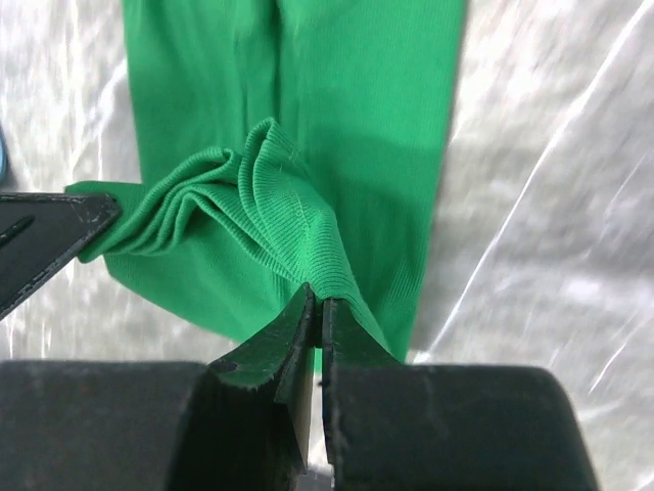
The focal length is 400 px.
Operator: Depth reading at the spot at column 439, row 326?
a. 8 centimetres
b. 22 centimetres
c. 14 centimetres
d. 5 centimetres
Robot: b
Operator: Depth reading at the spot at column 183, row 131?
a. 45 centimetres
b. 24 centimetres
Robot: b
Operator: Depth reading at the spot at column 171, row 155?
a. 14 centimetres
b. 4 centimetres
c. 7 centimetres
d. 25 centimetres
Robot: d
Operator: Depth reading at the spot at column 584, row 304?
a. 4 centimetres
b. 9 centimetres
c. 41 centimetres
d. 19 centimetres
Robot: d
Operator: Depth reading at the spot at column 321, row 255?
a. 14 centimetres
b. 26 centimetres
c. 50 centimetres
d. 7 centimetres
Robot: a
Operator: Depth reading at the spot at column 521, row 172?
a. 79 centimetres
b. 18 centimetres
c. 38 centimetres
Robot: b
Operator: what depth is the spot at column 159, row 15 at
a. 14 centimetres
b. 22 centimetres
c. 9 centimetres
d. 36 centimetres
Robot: b
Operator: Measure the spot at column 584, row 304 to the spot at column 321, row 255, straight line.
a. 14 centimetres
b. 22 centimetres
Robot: a
